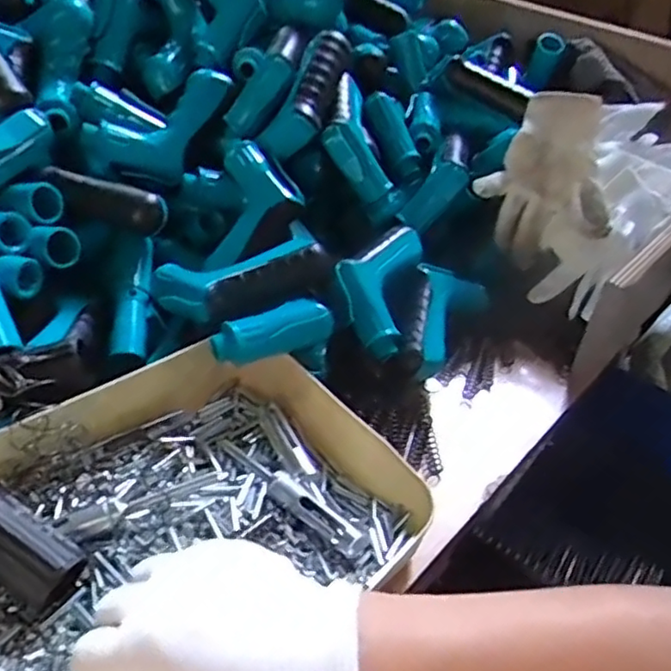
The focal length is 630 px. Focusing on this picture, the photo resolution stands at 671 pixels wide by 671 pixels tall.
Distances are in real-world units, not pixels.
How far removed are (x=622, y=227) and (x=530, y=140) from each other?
0.116 metres

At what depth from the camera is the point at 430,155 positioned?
2.065 feet

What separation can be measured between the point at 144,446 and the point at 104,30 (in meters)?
0.419

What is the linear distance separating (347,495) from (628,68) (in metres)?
0.602

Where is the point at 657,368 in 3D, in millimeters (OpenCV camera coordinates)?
(418, 43, 786)

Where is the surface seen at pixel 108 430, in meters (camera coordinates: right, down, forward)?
(-0.161, 0.069, 0.465)

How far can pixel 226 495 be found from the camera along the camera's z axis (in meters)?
0.415

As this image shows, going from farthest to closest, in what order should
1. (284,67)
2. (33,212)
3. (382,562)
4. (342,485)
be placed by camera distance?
(284,67) > (33,212) > (342,485) > (382,562)

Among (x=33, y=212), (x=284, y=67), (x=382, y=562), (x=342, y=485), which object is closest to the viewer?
(x=382, y=562)

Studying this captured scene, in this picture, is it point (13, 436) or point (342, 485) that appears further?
point (342, 485)

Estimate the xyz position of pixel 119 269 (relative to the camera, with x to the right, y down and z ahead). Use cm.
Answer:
(-17.4, -5.3, 53.4)

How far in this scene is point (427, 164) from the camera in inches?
24.70

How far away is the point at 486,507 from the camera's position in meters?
0.456

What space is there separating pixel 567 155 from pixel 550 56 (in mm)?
186

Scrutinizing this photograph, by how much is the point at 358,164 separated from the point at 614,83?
34.1 cm

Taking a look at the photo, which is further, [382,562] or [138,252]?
[138,252]

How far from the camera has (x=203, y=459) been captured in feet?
1.459

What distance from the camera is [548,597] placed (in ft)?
0.990

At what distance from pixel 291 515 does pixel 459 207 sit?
37.6 centimetres

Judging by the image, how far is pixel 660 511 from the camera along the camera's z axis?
75.2 cm

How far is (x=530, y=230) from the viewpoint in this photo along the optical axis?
60.0cm

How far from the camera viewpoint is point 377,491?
438 mm

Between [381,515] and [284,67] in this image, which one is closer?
[381,515]
